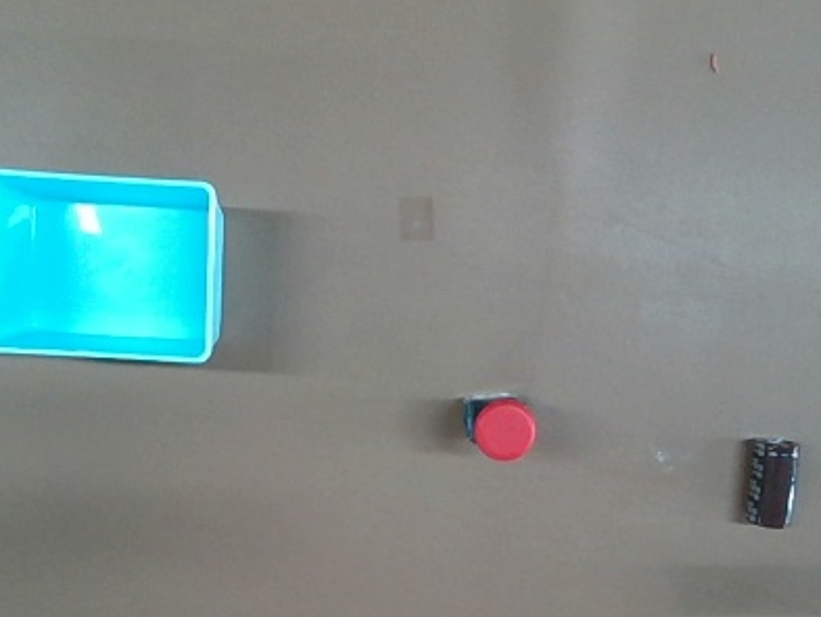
Do you have the red button in sight? True or false? True.
